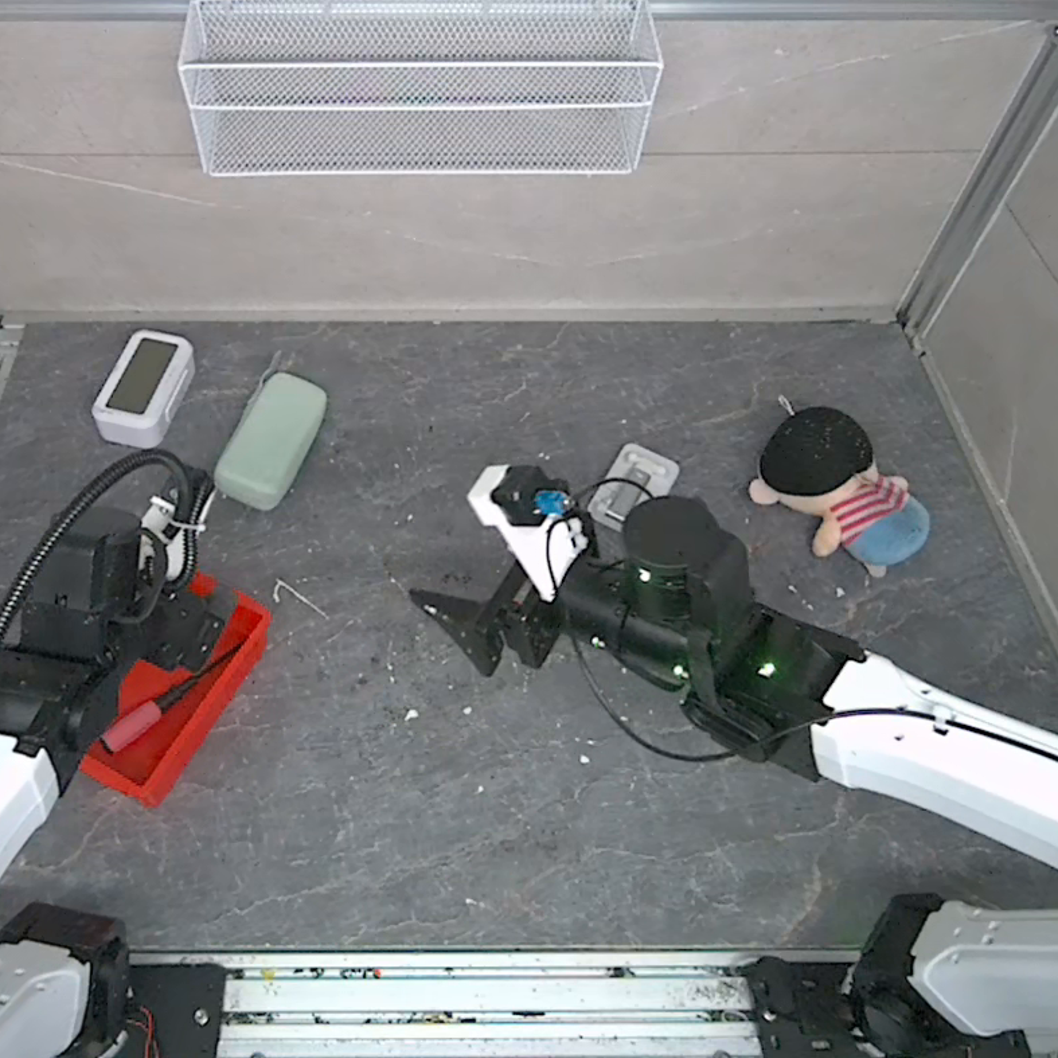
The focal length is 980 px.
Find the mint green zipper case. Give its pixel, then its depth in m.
(260, 465), 1.047 m
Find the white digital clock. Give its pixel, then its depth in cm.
(149, 379), 111.6 cm
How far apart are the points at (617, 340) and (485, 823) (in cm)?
60.6
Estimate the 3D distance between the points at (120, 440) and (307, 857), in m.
0.502
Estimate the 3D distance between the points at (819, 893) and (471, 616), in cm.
43.4
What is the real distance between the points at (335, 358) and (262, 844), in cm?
56.7
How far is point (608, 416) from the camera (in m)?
1.140
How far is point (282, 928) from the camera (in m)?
0.794
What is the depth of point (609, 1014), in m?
0.766
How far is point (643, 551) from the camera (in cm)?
57.3
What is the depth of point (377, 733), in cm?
90.0
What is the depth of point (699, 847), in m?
0.837
